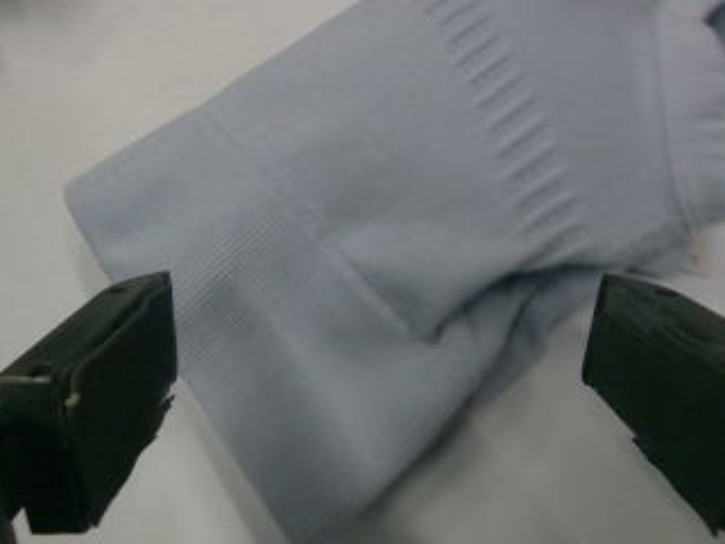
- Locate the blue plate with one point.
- I can't spot any blue plate.
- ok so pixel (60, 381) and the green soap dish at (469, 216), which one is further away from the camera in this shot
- I can't answer that: there isn't a green soap dish in the photo.
- please estimate depth for the folded pale-blue garment at (440, 214)
- 148 mm
